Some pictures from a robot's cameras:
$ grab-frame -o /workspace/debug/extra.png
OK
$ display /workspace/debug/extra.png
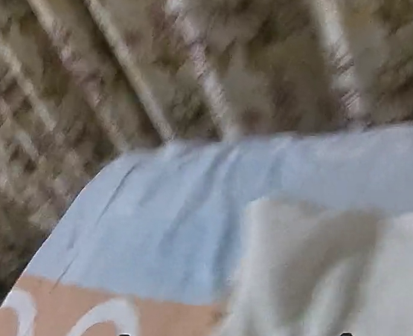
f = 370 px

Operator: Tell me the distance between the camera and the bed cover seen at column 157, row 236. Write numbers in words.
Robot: Thirty-eight centimetres
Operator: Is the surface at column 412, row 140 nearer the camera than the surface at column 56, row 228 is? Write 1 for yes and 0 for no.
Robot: 1
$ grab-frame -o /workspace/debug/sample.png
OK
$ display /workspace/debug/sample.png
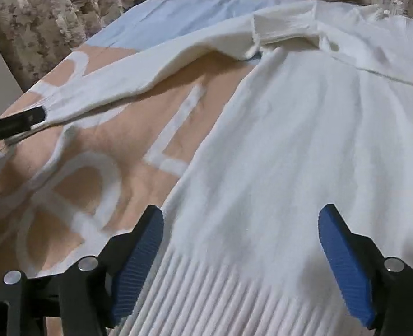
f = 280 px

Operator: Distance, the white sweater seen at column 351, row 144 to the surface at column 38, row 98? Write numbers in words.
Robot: Forty-three centimetres
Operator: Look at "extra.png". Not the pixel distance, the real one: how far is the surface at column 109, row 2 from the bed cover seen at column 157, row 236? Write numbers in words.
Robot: Forty-five centimetres
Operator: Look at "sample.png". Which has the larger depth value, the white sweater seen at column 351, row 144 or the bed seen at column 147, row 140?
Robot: The bed
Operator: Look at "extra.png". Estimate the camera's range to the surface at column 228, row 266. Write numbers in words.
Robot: Thirty-one centimetres
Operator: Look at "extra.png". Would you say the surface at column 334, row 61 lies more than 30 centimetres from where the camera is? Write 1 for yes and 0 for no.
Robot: 1
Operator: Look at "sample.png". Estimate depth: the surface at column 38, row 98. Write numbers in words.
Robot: Thirty-seven centimetres
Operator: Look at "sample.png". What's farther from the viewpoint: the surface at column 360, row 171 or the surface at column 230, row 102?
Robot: The surface at column 230, row 102
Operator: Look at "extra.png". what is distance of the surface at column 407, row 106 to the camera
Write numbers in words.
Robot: Fifty-seven centimetres
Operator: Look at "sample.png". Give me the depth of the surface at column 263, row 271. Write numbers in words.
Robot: Seventeen centimetres
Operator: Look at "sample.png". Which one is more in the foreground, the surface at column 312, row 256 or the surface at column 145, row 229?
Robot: The surface at column 145, row 229
